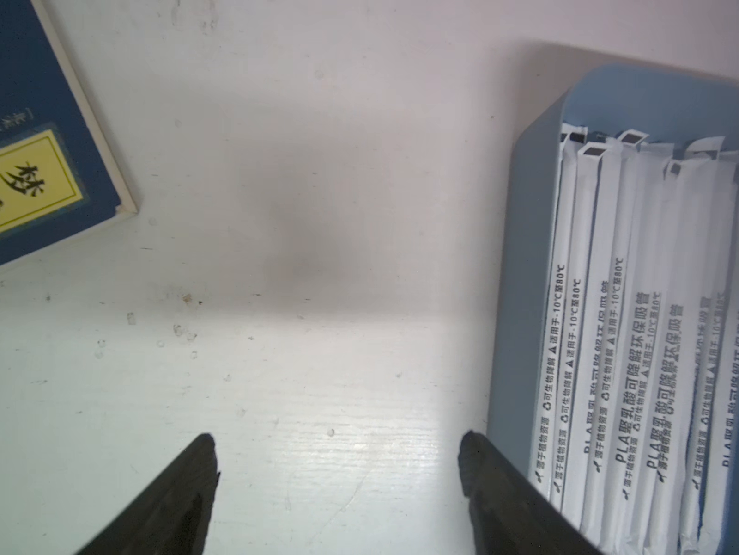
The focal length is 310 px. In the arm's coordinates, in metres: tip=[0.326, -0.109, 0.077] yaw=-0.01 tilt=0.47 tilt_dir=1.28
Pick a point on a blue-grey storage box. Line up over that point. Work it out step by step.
Blue-grey storage box: pixel (680, 107)
Where the gripper would land: (330, 373)
Gap right in the image: about 0.175 m
Gap up in the image: about 0.126 m
Image right, in the arm's axes = (cos(yaw), sin(yaw)) = (cos(-0.01), sin(-0.01)) = (1.000, -0.010)
Image up, in the arm's axes = (-sin(yaw), cos(yaw)) = (0.010, 1.000)
Move = gap right * image right + gap up * image up = 0.175 * (1.000, -0.010) + 0.126 * (0.010, 1.000) = (0.176, 0.124) m
New position = tip + move = (0.326, -0.109) + (0.176, 0.124) = (0.502, 0.015) m
Length of the move = sqrt(0.176^2 + 0.124^2) = 0.215 m
Lined up to begin with (within 0.02 m)? 0.215 >= 0.02, so no
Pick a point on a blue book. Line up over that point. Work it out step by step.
Blue book: pixel (15, 176)
Where the gripper would land: (330, 373)
Gap right in the image: about -0.135 m
Gap up in the image: about 0.090 m
Image right, in the arm's axes = (cos(yaw), sin(yaw)) = (cos(-0.01), sin(-0.01)) = (1.000, -0.010)
Image up, in the arm's axes = (-sin(yaw), cos(yaw)) = (0.010, 1.000)
Move = gap right * image right + gap up * image up = -0.135 * (1.000, -0.010) + 0.090 * (0.010, 1.000) = (-0.134, 0.091) m
New position = tip + move = (0.326, -0.109) + (-0.134, 0.091) = (0.192, -0.018) m
Length of the move = sqrt((-0.134)^2 + 0.091^2) = 0.162 m
Lined up to begin with (within 0.02 m)? 0.162 >= 0.02, so no
